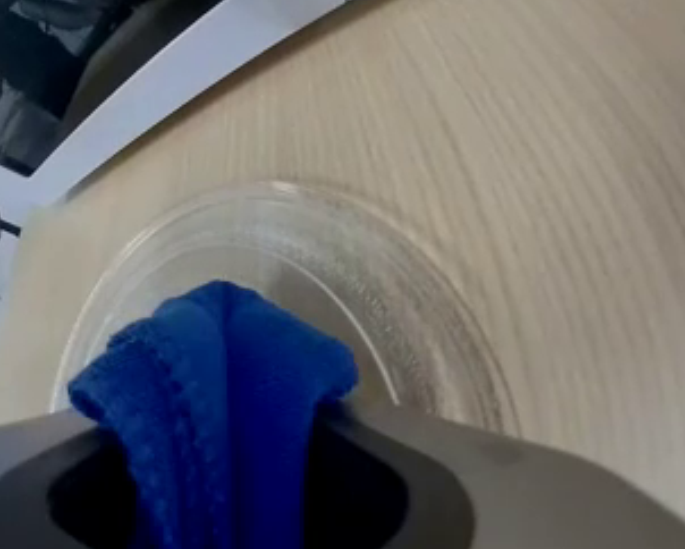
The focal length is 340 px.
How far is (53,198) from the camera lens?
0.259 metres

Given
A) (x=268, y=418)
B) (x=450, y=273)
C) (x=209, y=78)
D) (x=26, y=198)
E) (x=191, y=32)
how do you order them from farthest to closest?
(x=26, y=198), (x=209, y=78), (x=191, y=32), (x=450, y=273), (x=268, y=418)

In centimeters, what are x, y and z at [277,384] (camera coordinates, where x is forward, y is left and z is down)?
(9.5, 1.7, 3.1)

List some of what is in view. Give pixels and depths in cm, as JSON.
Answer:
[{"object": "plate", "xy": [420, 293], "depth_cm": 11.5}, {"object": "cloth", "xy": [214, 395], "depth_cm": 8.6}]

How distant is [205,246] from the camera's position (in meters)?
0.162

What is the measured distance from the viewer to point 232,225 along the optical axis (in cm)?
15.8

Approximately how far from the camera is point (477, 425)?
9.7 centimetres

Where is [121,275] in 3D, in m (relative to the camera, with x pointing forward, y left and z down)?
(0.189, 0.139, 0.004)

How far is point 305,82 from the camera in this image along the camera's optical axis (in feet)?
0.550

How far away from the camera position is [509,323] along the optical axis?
10.2 cm

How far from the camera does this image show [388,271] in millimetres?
121

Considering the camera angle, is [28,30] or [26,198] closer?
[28,30]

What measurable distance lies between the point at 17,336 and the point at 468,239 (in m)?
0.402

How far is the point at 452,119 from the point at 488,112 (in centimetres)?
1.4

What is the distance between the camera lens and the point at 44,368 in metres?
0.205

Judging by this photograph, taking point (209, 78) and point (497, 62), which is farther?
point (209, 78)

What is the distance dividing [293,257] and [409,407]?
0.227ft

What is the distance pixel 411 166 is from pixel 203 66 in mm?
139
